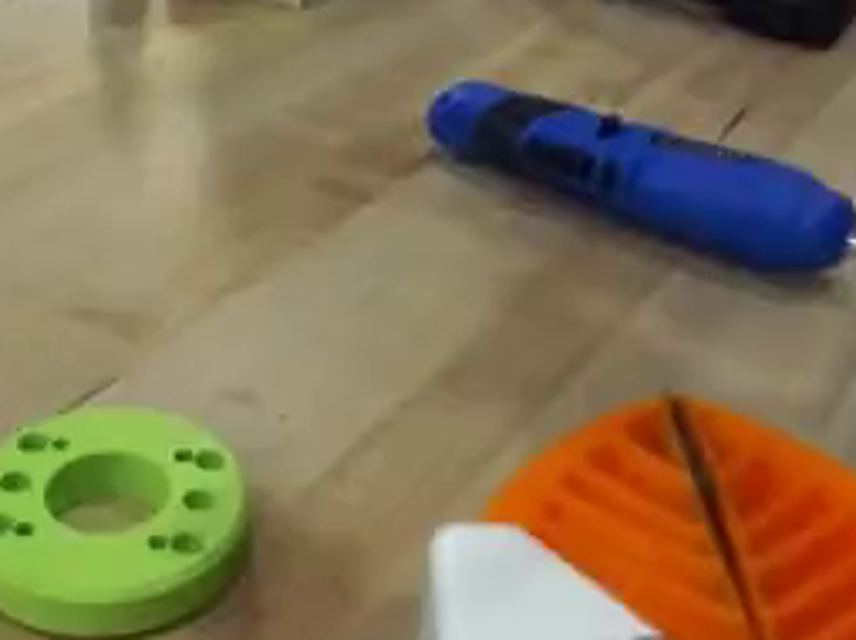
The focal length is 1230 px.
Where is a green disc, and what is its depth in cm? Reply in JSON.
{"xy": [99, 513], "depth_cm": 40.2}
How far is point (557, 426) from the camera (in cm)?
45.8
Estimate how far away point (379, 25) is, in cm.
75.9
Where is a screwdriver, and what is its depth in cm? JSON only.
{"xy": [743, 207], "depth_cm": 53.1}
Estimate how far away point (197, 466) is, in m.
0.402
